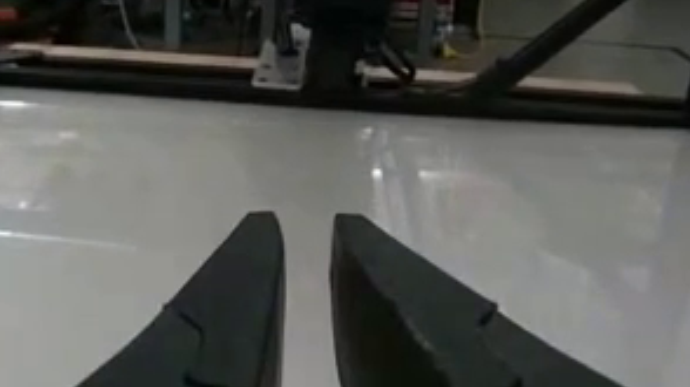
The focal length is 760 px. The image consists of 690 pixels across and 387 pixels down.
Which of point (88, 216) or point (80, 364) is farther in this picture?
point (88, 216)

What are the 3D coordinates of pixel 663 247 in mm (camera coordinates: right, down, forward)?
(213, 35, 548)

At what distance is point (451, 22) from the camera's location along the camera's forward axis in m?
3.361

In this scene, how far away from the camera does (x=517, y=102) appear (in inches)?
30.26

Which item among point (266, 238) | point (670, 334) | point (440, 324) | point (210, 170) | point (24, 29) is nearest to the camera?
point (440, 324)

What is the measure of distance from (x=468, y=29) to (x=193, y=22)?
126.6 centimetres

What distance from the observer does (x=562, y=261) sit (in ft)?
1.688

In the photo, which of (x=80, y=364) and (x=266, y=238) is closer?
(x=266, y=238)

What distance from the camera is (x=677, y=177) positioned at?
66.7 centimetres

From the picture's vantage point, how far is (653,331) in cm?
45.1

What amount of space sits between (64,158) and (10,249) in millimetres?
152

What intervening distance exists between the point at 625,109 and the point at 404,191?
0.313 meters

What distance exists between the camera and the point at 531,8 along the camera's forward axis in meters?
4.049

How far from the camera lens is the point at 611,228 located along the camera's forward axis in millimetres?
568

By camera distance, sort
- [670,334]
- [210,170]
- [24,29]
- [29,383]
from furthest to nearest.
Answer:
[24,29] > [210,170] > [670,334] > [29,383]

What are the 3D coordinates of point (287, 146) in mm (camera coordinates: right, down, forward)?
(-52, -41, 660)

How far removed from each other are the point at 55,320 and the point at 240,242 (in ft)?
1.131

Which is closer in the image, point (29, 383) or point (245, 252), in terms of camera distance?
point (245, 252)

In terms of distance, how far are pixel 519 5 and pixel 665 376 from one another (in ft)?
12.825

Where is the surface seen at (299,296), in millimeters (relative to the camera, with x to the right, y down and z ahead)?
(-28, 59, 450)

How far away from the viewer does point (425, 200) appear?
22.95 inches

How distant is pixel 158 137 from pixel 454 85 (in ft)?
0.992

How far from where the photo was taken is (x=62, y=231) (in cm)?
49.1
